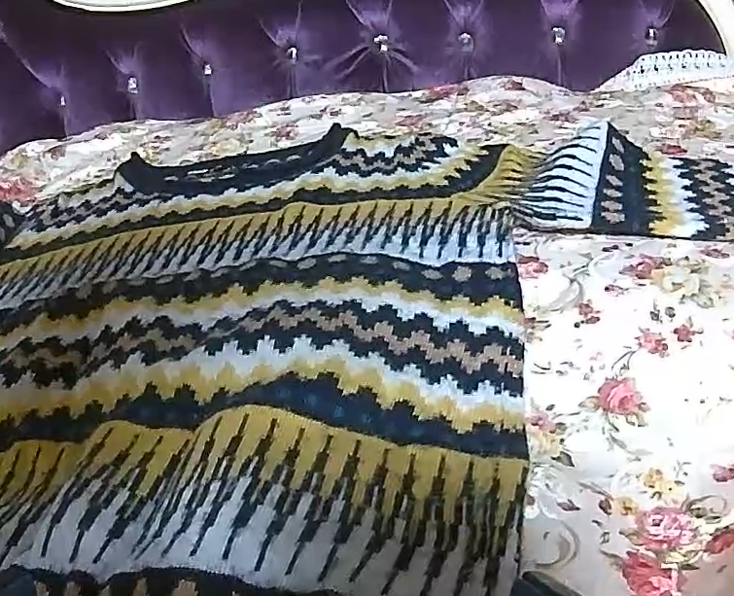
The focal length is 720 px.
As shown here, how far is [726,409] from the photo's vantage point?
0.974 feet

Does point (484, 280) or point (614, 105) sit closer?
point (484, 280)

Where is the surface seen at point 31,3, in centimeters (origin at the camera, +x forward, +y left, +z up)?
(73.5, 37.5, 36.0)

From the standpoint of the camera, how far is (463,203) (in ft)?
1.406

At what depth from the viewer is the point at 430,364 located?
30.9 centimetres

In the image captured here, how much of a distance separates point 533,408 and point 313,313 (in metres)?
0.105

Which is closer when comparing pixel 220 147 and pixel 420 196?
pixel 420 196

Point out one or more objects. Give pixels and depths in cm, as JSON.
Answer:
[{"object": "purple tufted sofa", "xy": [75, 48], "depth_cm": 74.9}]

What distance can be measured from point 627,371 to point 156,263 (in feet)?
0.897

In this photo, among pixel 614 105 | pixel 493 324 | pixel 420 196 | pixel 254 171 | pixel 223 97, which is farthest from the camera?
pixel 223 97

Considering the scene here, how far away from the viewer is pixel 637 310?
33.8cm

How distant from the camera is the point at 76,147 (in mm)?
671

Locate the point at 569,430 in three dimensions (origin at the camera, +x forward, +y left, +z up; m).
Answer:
(0.299, -0.087, -0.054)

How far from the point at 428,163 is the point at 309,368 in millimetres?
249

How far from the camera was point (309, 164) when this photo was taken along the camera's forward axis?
1.732 feet

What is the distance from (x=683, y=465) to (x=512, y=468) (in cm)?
8.4

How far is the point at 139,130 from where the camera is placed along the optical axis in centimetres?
71.4

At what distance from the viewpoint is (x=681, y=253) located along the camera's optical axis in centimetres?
37.6
